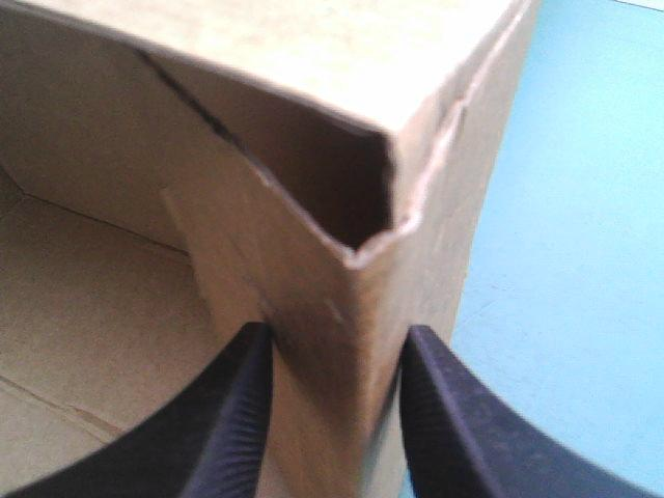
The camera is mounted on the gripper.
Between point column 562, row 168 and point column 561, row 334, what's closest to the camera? point column 561, row 334
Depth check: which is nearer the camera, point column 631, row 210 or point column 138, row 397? point column 138, row 397
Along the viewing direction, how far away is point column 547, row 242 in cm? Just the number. 29.2
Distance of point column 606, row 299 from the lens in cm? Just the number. 26.8
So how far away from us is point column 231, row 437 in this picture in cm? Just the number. 8.0
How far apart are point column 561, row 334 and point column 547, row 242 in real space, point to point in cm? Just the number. 5.6
